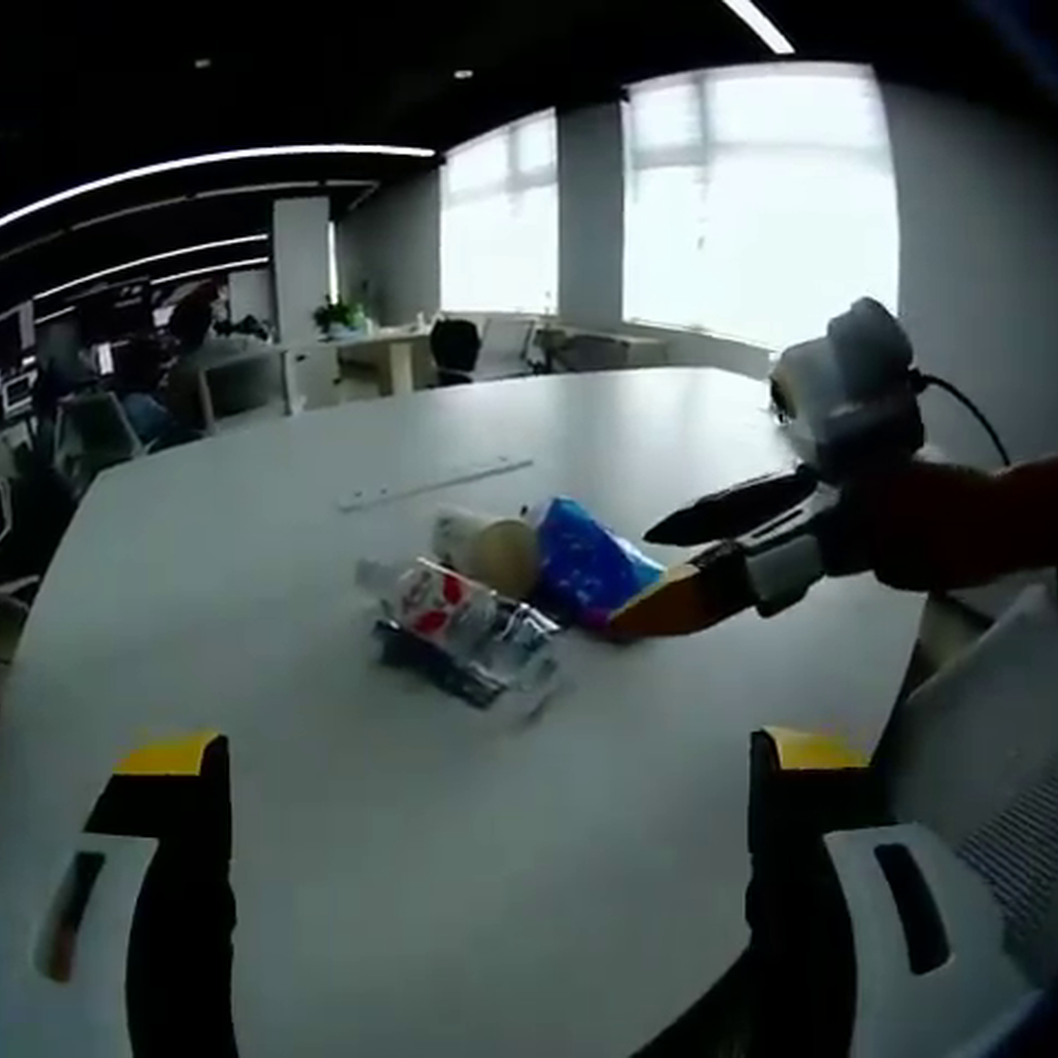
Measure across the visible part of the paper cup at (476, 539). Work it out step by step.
Real span ≈ 9.2 cm
Edge pixels: (437, 520), (535, 569)
Span in pixels = √((535 − 437)² + (569 − 520)²) = 110 px
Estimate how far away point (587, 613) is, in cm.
35.8
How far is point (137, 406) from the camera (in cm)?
169.5
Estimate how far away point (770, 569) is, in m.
0.16
